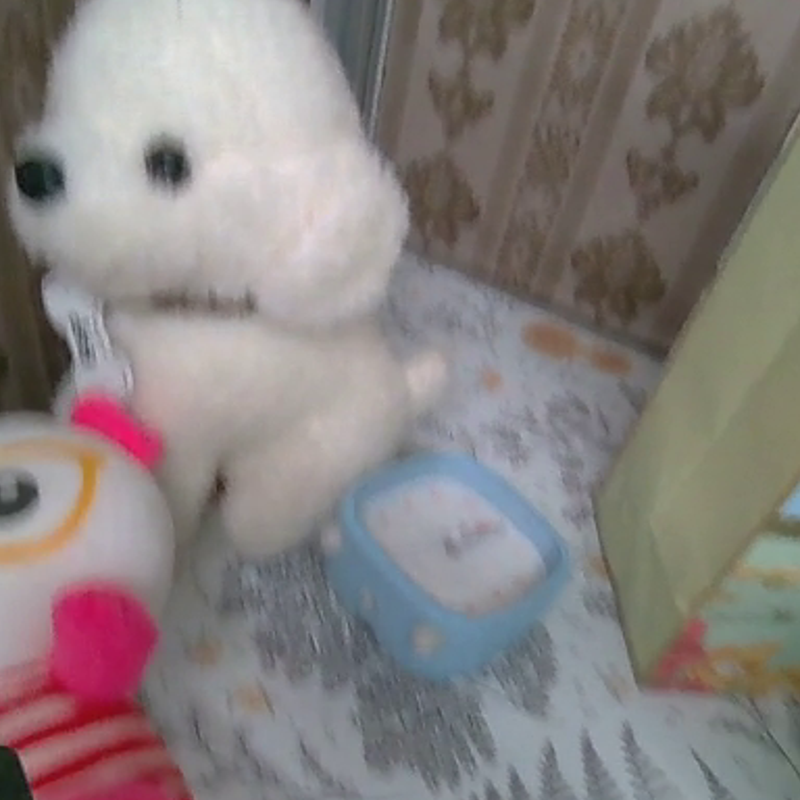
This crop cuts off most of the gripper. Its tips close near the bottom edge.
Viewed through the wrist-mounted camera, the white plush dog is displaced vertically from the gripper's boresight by 2.2 cm up.
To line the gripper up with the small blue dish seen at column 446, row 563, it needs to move 1.4 cm right.
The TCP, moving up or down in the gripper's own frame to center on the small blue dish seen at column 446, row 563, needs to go 11.1 cm down.
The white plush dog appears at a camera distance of 27.3 cm.
